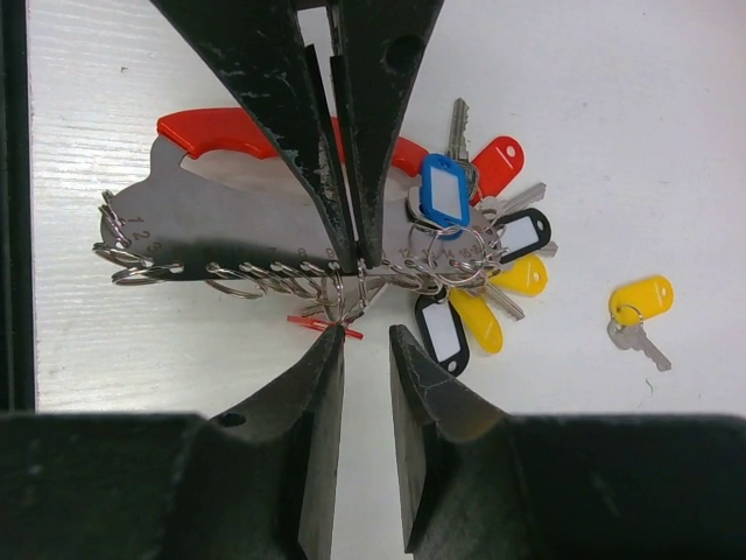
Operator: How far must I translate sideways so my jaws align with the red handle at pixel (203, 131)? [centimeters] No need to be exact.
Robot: left by 6 cm
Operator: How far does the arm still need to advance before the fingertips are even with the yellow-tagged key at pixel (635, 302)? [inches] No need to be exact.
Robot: 3 in
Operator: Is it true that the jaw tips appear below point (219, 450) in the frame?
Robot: no
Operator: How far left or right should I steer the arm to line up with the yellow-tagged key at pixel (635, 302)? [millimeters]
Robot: right by 152 mm
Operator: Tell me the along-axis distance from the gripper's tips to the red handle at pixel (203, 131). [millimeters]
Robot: 63 mm
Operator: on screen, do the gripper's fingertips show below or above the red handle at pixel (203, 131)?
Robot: below
